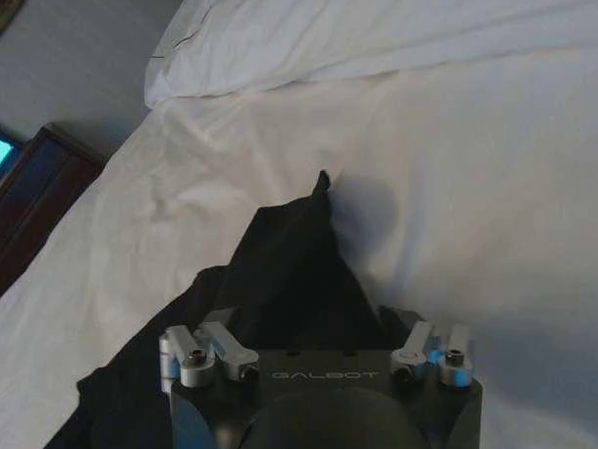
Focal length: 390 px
Question: camera-to-surface at (1,107) minus camera-to-surface at (545,96), in cm? Reply in plain English.
Answer: That's about 247.5 cm.

Question: Please determine how far apart the surface at (1,107) and the surface at (36,251) are. Give it in cm. Reply in plain English.
Answer: Looks like 105.5 cm.

Question: Distance of the surface at (469,6) from the lens, in cm? Reply in plain English.
Answer: I'd estimate 22.1 cm.

Question: Is the surface at (565,270) in excess of 8.5 cm from the lens? Write 1 for yes and 0 for no.
Answer: 1

